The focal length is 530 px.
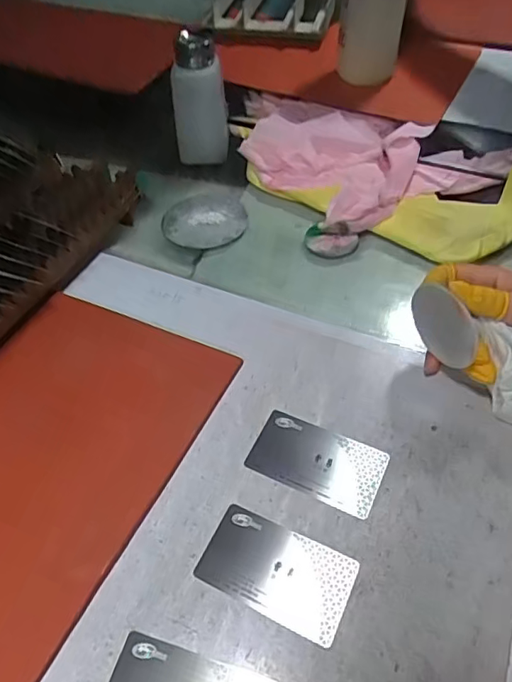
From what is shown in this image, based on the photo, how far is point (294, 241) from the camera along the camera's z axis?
51.9 centimetres

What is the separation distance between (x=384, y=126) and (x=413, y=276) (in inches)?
8.77

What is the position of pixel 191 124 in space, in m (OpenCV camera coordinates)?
(-0.070, -0.232, 0.572)

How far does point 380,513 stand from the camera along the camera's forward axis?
340 millimetres

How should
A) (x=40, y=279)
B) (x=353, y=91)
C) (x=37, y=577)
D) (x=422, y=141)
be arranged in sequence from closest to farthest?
1. (x=37, y=577)
2. (x=40, y=279)
3. (x=422, y=141)
4. (x=353, y=91)

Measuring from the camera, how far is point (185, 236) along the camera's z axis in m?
0.53

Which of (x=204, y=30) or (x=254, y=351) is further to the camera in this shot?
(x=204, y=30)

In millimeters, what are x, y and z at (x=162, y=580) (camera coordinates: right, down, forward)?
(-56, 143, 318)

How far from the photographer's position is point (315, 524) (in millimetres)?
337

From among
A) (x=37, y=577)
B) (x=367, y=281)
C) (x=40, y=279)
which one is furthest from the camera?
(x=367, y=281)

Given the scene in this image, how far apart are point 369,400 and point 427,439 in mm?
49

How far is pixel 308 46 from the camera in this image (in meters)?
0.74

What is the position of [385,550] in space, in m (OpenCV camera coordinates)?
(0.079, 0.127, 0.324)

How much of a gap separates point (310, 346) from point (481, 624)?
0.719 ft

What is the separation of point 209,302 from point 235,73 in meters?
0.47

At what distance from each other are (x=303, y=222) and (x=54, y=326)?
0.847 ft

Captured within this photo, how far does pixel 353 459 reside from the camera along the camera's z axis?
0.36 meters

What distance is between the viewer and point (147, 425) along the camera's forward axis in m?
0.39

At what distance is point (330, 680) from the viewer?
28.2 cm

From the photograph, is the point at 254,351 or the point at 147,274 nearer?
the point at 254,351

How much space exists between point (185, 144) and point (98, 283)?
20.5cm

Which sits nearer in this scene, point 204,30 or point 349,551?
point 349,551

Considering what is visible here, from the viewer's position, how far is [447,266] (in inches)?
15.08
